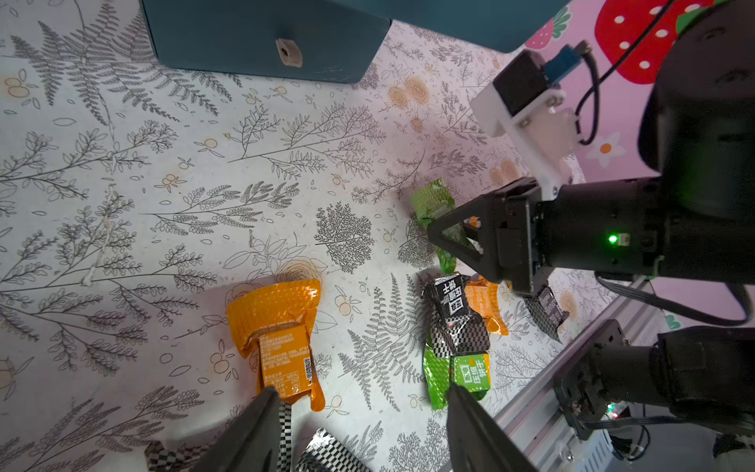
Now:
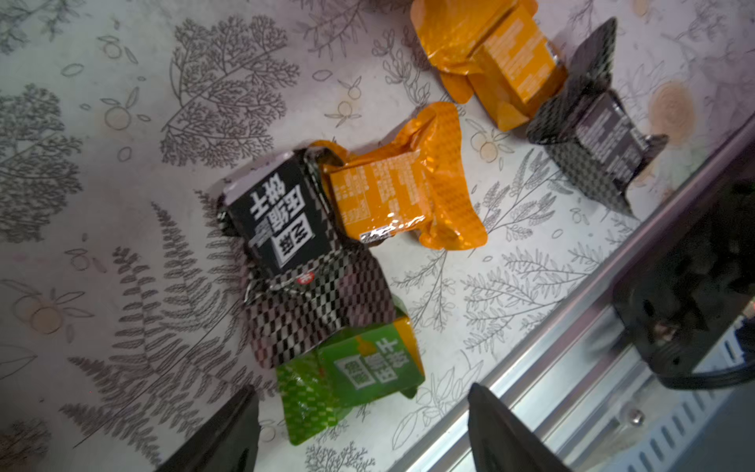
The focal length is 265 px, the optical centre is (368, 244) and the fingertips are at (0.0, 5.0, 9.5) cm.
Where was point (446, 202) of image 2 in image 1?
[494, 311]
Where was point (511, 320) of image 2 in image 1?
[513, 380]
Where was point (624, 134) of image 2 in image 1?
[554, 306]
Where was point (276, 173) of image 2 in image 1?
[453, 279]
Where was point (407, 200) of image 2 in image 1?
[484, 305]
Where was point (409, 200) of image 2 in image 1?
[485, 305]
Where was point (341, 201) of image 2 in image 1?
[467, 297]
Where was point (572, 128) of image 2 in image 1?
[537, 297]
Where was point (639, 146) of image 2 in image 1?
[560, 313]
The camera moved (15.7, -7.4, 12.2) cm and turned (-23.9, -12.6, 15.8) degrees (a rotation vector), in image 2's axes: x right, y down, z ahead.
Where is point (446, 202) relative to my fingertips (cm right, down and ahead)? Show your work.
Same point in image 1: (494, 311)
Lens distortion: small
Corrected for the turn = (494, 311) rotated by (23.9, 12.6, -15.8) degrees = (577, 149)
Parallax in x = 577 - 446 = 131 px
Pixels from centre = 577 - 368 = 209 px
Depth = (focal length * move right - pixels from centre * move ahead) / parallax = (265 * 15.7 - 209 * 12.2) / 131 = (4160.5 - 2549.8) / 131 = 1610.7 / 131 = 12.3 cm
Right of the camera: about 3.7 cm
Down from the camera: about -1.8 cm
From the fingertips = (right, down, depth) - fingertips = (3.7, -1.8, 12.3) - (0.0, 5.0, 9.5) = (3.7, -6.8, 2.8) cm
Would closing now pinch that exact spot? no
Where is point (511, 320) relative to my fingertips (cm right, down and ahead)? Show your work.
Same point in image 1: (513, 380)
Lens distortion: small, but non-square pixels can throw off triangulation
Estimated depth: about 14.3 cm
Right of the camera: about 7.7 cm
Down from the camera: about 3.8 cm
From the fingertips = (right, down, depth) - fingertips = (7.7, 3.8, 14.3) - (0.0, 5.0, 9.5) = (7.7, -1.2, 4.8) cm
Would closing now pinch that exact spot? no
